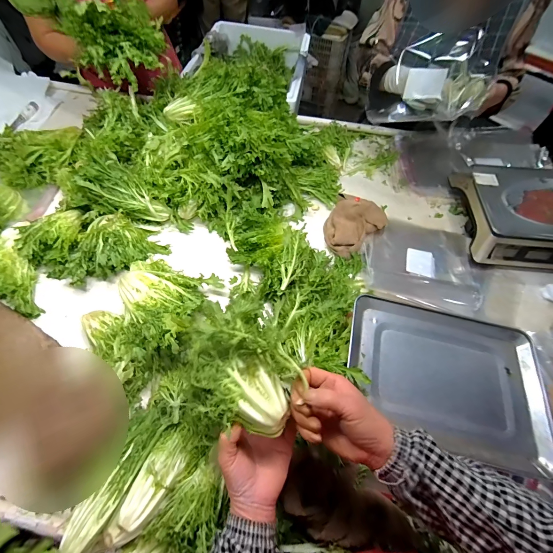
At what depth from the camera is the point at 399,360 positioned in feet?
1.66

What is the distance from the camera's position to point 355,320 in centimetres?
52.3

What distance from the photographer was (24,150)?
2.445ft

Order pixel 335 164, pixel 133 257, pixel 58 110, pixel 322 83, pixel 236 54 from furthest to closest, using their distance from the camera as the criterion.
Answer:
pixel 322 83, pixel 236 54, pixel 58 110, pixel 335 164, pixel 133 257

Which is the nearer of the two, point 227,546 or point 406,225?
point 227,546

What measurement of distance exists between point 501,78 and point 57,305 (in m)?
1.33

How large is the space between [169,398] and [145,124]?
2.420 ft

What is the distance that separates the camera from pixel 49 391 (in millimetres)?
523

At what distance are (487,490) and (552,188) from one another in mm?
793

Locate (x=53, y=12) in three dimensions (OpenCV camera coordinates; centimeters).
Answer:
(-66.6, -78.5, 80.9)

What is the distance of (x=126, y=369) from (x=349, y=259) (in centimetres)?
54.9

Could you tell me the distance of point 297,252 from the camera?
0.64m

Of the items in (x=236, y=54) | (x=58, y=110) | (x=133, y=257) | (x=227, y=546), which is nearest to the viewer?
(x=227, y=546)

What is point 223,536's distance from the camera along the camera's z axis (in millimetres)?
332

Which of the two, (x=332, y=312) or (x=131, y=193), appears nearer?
(x=332, y=312)

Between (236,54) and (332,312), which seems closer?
(332,312)

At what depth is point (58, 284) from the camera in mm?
661

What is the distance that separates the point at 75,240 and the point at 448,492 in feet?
2.73

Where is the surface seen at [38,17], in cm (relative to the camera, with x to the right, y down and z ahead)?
(-70.3, -76.6, 80.1)

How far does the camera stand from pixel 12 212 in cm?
73.5

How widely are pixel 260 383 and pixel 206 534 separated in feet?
0.75

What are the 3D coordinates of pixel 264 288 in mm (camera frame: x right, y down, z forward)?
(-29, 27, 636)

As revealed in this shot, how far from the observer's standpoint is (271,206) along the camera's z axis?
2.393 feet
